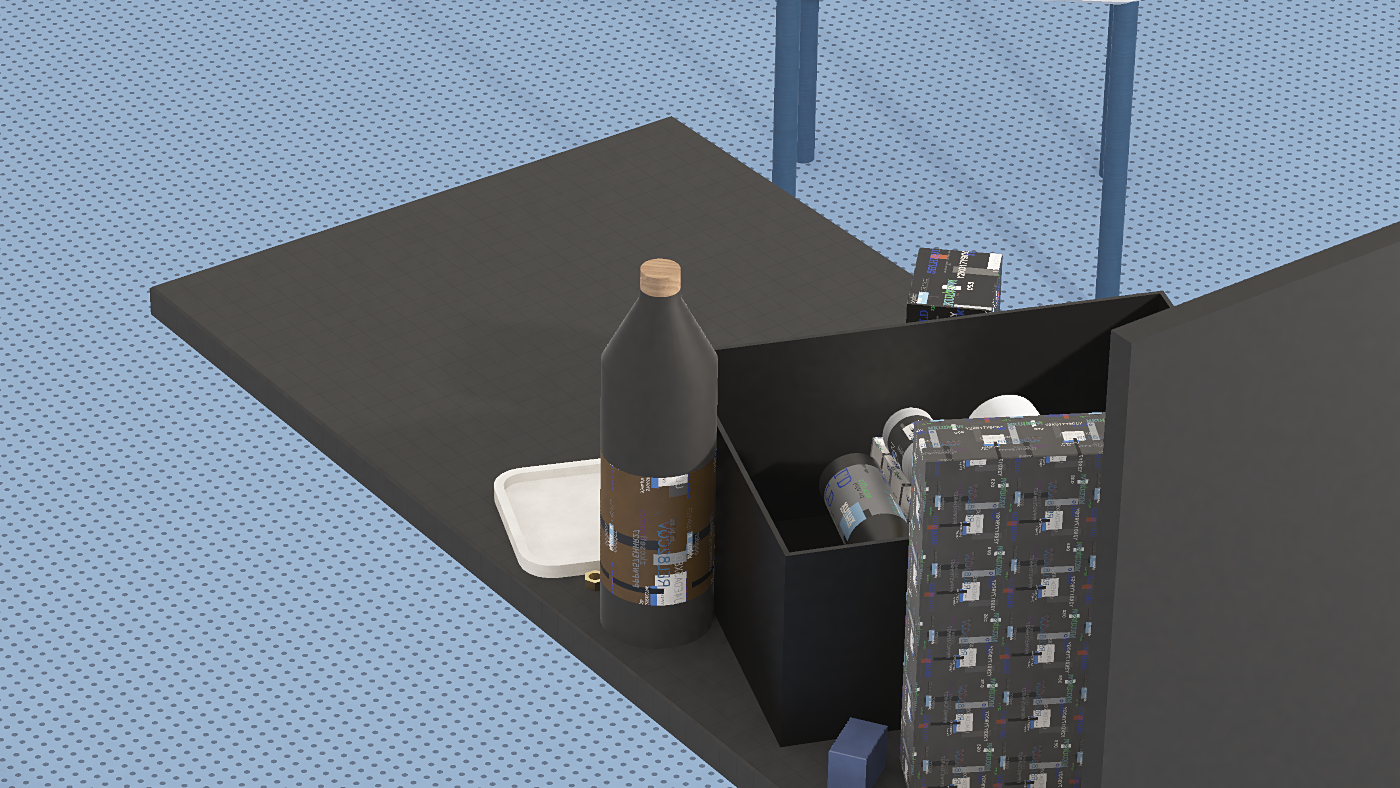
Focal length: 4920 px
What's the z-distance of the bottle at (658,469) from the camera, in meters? 3.69
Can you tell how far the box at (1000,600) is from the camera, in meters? 3.52
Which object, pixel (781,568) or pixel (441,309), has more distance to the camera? pixel (441,309)
